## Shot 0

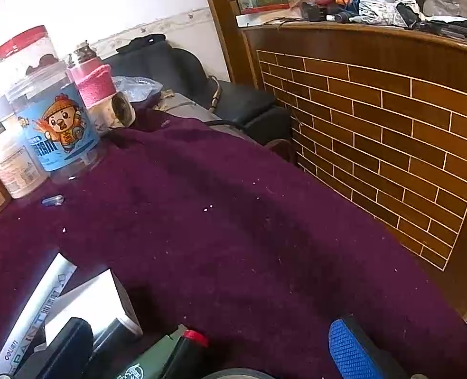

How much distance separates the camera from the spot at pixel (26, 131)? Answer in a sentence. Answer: In camera coordinates, the spot at pixel (26, 131) has a depth of 322mm.
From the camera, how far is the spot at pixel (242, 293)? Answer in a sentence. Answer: The camera sees the spot at pixel (242, 293) at a depth of 167mm.
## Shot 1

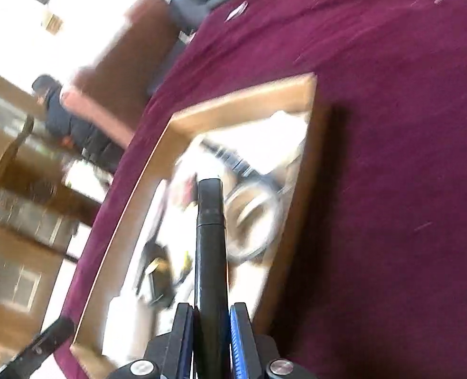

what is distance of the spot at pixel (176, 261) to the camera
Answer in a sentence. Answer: The distance from the camera to the spot at pixel (176, 261) is 256mm.
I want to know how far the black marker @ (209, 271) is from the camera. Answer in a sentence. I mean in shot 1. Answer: The camera's distance to the black marker @ (209, 271) comes out to 122mm.
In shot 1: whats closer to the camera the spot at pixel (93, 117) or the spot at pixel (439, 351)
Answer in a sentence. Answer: For the spot at pixel (93, 117) versus the spot at pixel (439, 351), closer to the camera is the spot at pixel (439, 351).
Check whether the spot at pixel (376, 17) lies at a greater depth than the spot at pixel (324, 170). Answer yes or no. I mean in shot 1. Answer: Yes.
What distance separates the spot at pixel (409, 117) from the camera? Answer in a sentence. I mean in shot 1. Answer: The z-distance from the camera to the spot at pixel (409, 117) is 185mm.
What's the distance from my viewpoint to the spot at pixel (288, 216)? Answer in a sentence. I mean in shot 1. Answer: The depth of the spot at pixel (288, 216) is 169mm.
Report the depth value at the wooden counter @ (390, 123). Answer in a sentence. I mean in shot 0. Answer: The wooden counter @ (390, 123) has a depth from the camera of 675mm.
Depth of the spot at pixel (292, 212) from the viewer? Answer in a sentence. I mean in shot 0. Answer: Looking through the camera, the spot at pixel (292, 212) is about 192mm away.
